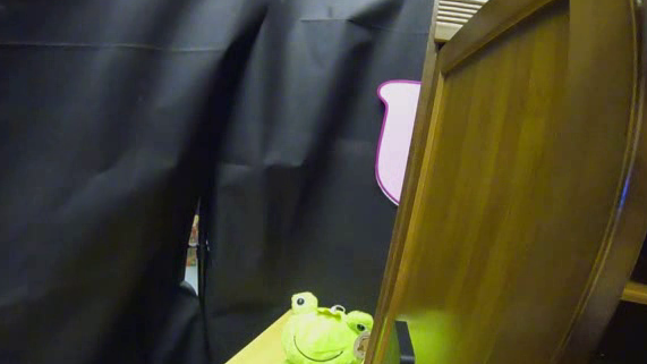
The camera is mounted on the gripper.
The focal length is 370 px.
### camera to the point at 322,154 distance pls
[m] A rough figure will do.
0.70 m.

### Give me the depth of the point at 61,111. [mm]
358 mm.

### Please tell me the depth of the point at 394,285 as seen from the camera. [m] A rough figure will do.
0.34 m.

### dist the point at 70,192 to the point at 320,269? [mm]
528 mm.

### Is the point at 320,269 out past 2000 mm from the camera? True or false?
False.

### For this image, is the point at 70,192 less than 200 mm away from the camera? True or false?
False.

